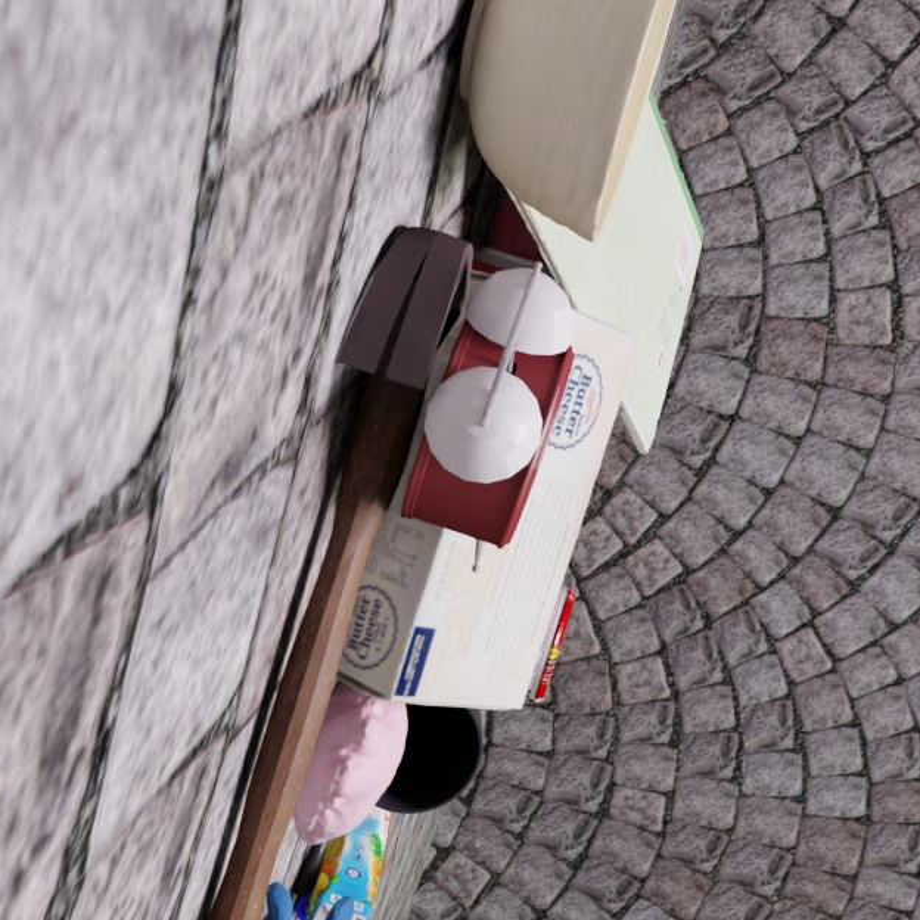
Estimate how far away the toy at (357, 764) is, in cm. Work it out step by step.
Edge pixels: (363, 691), (315, 845)
Real span: about 8.1 cm
Span in pixels = sqrt((363 - 315)^2 + (845 - 691)^2) = 161 px
Focal length: about 1350 px
Distance from the camera = focal length * real span / span in pixels = 1350 * 8.1 / 161 = 67.9 cm
